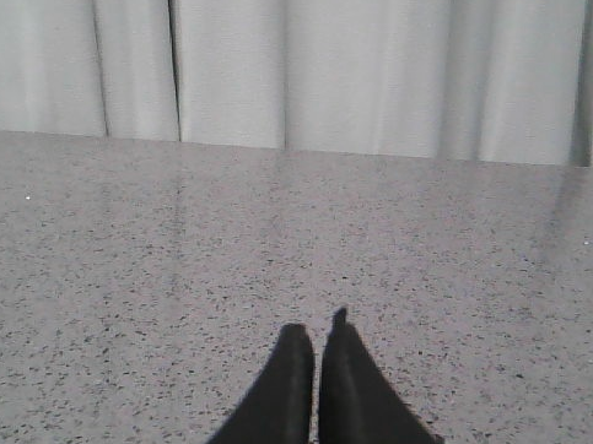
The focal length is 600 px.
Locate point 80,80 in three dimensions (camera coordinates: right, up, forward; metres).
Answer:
(-0.211, 0.139, 0.598)

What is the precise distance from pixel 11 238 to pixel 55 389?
0.549ft

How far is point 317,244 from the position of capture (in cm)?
40.3

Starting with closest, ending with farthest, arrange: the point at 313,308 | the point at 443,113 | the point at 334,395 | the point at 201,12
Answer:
1. the point at 334,395
2. the point at 313,308
3. the point at 201,12
4. the point at 443,113

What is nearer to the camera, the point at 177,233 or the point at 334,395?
the point at 334,395

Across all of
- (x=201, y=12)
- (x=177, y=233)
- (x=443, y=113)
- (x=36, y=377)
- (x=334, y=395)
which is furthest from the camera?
(x=443, y=113)

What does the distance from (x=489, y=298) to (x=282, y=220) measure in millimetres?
160

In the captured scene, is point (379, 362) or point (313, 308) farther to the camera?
point (313, 308)

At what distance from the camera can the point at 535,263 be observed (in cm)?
39.2

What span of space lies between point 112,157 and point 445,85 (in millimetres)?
324

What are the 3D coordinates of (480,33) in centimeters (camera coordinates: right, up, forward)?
(18.1, 18.5, 58.3)

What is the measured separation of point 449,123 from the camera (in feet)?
2.030

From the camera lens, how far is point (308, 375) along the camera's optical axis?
9.3 centimetres

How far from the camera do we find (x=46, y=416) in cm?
24.8

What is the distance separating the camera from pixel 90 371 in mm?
275

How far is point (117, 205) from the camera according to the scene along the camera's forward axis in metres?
0.453

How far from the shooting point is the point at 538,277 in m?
0.372

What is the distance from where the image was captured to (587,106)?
605 millimetres

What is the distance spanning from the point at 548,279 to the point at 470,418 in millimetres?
153

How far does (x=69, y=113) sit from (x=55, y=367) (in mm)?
396

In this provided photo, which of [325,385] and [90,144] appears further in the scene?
[90,144]

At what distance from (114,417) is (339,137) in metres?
0.429

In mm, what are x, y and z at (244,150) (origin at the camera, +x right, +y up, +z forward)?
(-51, 71, 597)
